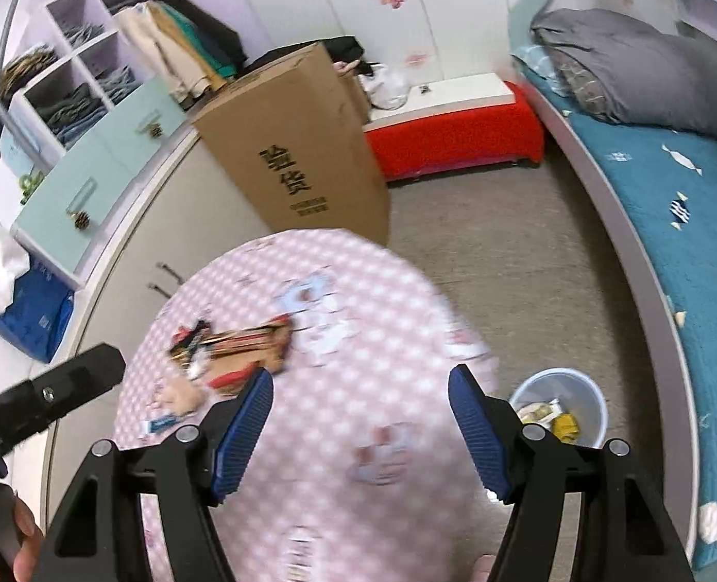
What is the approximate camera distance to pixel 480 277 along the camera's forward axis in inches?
43.85

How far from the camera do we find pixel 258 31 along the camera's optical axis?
42.70 inches

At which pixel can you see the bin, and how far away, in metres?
[583, 402], 0.604 metres

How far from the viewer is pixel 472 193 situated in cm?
134.3

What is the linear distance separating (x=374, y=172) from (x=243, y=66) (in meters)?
0.776

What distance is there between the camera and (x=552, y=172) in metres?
1.234

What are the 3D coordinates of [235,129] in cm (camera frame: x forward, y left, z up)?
(89.1, 40.6, 52.9)

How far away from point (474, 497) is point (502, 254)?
107.1 centimetres

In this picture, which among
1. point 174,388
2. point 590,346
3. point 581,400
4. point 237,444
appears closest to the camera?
point 237,444

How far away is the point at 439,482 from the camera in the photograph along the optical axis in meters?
0.226

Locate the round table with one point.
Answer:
(359, 363)

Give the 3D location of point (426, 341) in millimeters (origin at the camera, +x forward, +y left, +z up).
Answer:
(300, -66, -49)

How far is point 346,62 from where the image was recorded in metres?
1.094

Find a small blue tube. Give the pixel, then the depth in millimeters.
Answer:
(161, 425), 348 millimeters

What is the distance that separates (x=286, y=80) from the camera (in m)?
0.745

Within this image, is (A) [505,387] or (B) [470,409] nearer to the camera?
(B) [470,409]

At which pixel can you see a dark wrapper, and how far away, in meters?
(189, 345), 0.405 meters

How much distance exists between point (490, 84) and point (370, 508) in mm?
1570

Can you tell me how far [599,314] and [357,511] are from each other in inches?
40.53

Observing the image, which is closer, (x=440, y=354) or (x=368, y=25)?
(x=440, y=354)

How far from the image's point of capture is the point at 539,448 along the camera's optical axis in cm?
6.5
